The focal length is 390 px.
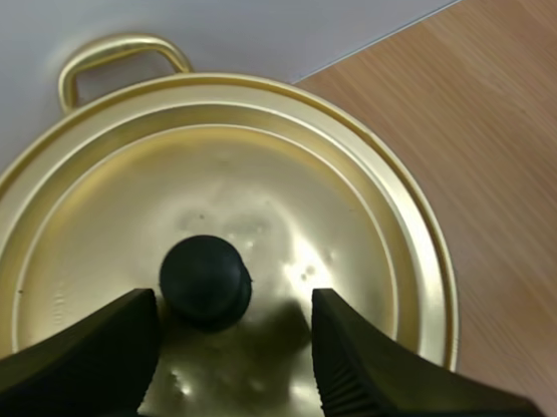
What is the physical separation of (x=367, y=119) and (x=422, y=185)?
2.00 inches

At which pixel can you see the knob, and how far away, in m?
(206, 279), 0.101 m

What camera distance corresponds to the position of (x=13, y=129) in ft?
0.52

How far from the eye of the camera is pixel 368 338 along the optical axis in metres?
0.08

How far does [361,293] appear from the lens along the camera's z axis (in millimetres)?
130

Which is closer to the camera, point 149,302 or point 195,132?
point 149,302

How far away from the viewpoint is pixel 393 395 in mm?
59

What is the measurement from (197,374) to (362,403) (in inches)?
2.58

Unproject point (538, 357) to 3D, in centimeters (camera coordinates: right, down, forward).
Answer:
(13.3, 7.7, 19.9)

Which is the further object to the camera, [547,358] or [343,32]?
[343,32]

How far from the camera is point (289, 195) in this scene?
0.14 metres

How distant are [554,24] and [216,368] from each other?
0.32 meters

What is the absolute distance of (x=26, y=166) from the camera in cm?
12.8

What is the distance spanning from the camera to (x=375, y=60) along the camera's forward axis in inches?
9.84

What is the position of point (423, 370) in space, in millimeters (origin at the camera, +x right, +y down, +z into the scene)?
(25, 28, 68)

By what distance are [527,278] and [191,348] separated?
0.616 feet

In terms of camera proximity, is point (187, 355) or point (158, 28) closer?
point (187, 355)

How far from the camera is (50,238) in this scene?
0.419ft
